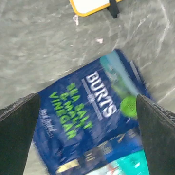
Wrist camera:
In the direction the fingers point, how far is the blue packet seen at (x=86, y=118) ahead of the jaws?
~49 mm.
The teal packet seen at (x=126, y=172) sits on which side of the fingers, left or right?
Right.
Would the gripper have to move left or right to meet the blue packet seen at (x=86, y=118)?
Left.
